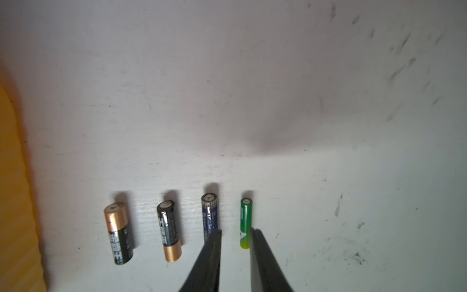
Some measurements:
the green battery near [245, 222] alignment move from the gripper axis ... right 0.9 centimetres and down 3.0 centimetres
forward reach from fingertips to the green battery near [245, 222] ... 3.5 centimetres
